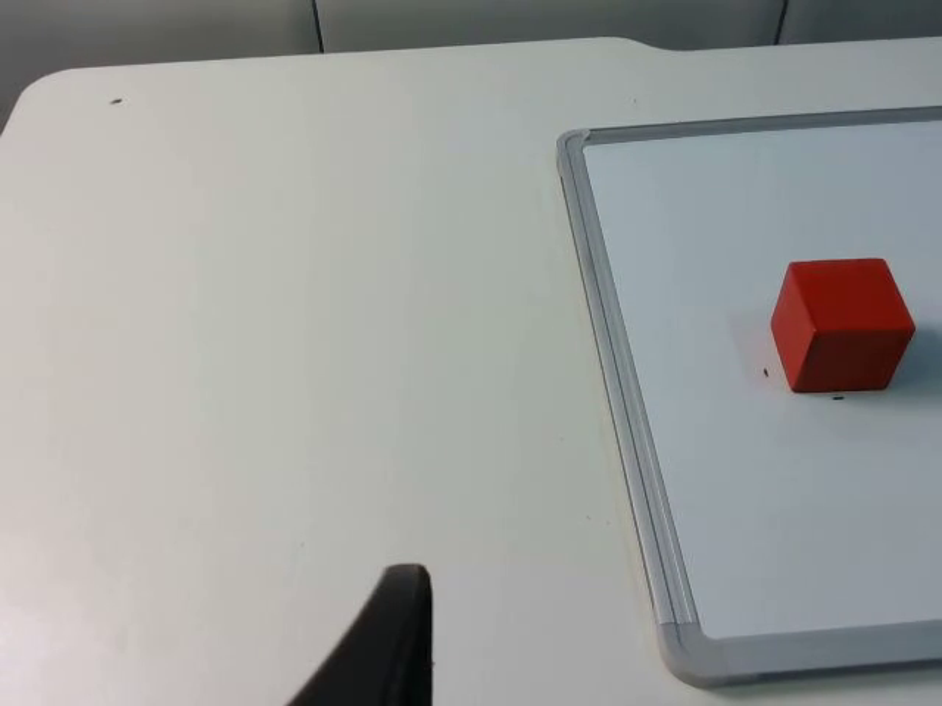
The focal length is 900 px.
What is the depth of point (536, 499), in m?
0.448
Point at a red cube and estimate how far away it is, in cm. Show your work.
Pixel: (842, 322)
Opposite edges: (771, 325), (914, 325)
Size in pixels = 914 - 771 = 143 px
Real size ≈ 7.4 cm
Depth = focal length · real size / size in pixels = 900 · 7.4 / 143 = 46.6 cm
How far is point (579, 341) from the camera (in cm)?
51.5
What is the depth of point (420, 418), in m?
0.482
